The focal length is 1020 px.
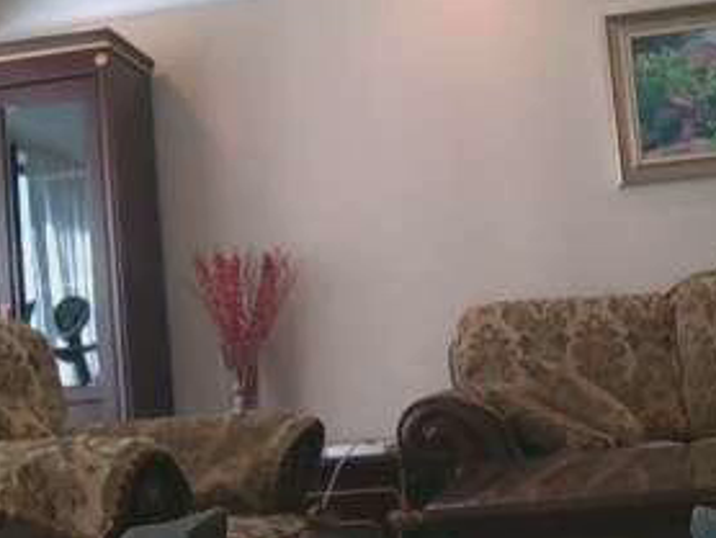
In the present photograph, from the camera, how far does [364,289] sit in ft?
12.380

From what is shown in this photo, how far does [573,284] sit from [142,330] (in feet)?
5.085

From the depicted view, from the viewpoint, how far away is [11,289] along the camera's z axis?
3601mm

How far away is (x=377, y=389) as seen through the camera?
3724 mm

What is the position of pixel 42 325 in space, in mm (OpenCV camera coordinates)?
(-1101, 203, 3604)

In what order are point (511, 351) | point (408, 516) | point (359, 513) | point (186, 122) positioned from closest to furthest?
point (408, 516) < point (359, 513) < point (511, 351) < point (186, 122)

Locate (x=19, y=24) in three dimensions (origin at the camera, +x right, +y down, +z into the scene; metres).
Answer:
(-1.350, -0.975, 4.146)

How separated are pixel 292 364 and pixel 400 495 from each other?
1055 mm

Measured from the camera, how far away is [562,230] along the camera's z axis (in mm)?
3656

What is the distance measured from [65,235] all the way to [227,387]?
0.807 m

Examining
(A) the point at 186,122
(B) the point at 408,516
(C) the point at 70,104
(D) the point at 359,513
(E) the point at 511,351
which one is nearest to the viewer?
(B) the point at 408,516

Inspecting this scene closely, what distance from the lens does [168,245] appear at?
3.935 meters

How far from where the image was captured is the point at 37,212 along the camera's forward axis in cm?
365.7

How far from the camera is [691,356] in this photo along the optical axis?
324.7 cm

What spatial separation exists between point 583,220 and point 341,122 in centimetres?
97.6

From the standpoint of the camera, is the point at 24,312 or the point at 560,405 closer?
the point at 560,405

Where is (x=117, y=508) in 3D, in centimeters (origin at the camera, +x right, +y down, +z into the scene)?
(-33.4, 33.5, 142.0)

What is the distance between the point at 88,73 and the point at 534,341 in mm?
1807

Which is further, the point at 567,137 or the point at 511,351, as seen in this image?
the point at 567,137

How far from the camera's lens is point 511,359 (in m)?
3.338

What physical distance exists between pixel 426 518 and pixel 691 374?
1.910 meters

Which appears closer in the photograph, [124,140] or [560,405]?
[560,405]

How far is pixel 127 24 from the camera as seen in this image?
4.044m
